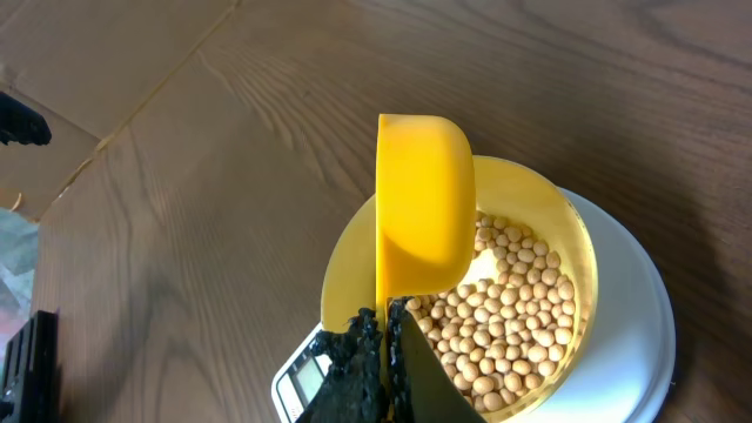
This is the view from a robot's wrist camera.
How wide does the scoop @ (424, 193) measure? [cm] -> 2.9 cm
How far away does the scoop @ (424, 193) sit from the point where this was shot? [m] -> 0.107 m
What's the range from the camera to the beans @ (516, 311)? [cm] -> 17.2 cm
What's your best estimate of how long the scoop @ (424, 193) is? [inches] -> 2.2 in
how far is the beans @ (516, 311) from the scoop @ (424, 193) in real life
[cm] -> 9.7 cm
